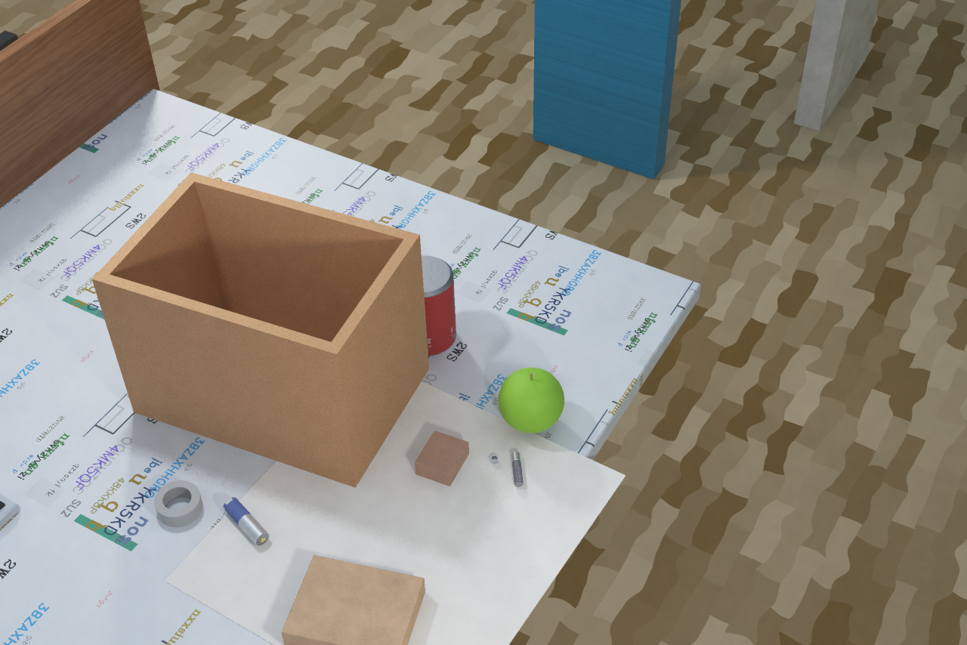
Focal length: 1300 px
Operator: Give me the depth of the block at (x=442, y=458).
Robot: 4.9 feet
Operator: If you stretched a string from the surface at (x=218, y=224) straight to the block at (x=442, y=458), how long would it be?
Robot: 1.3 feet
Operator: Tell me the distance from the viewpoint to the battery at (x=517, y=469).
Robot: 4.9 feet
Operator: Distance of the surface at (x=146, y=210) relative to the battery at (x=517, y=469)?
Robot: 2.3 feet
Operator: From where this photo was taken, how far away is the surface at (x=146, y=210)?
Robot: 6.0 feet
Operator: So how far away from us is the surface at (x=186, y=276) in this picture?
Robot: 5.2 feet
